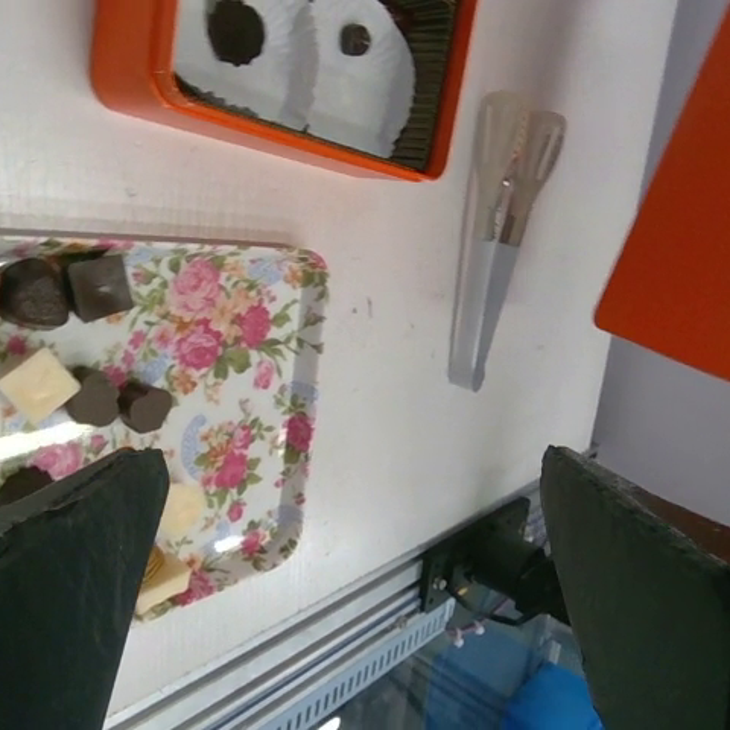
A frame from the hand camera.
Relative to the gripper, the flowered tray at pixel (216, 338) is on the left.
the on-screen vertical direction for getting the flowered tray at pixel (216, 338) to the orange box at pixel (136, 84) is up
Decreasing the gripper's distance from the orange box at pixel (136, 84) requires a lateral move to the left.
